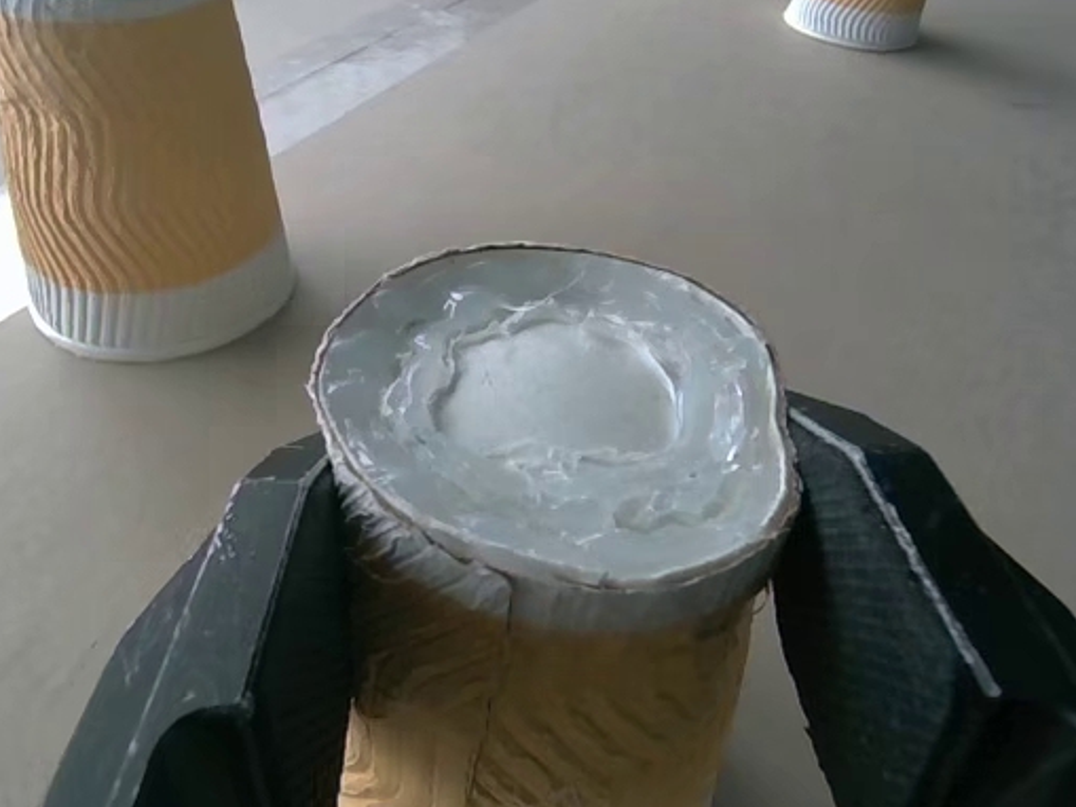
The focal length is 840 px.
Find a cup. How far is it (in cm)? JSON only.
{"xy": [544, 582], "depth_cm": 7.0}
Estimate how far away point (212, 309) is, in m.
0.20
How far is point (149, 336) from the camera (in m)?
0.20
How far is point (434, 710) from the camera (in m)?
0.08
